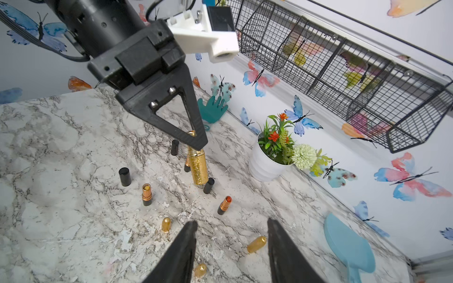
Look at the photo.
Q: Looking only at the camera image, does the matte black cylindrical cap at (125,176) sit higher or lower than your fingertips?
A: Higher.
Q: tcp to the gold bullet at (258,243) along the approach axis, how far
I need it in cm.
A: 14.6 cm.
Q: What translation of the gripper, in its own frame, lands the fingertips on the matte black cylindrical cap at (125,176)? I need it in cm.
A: 22.9 cm to the left, 13.5 cm down, 21.6 cm forward.
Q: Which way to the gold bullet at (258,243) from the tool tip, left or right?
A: Right.
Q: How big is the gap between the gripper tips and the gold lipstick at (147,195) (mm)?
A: 295 mm.
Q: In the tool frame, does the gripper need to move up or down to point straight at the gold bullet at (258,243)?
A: Down.
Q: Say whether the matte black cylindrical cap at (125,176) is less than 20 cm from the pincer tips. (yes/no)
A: No.
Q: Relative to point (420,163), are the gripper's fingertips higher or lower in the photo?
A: Lower.
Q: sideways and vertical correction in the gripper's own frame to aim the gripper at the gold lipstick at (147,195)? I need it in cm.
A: 17.0 cm to the left, 15.5 cm down.
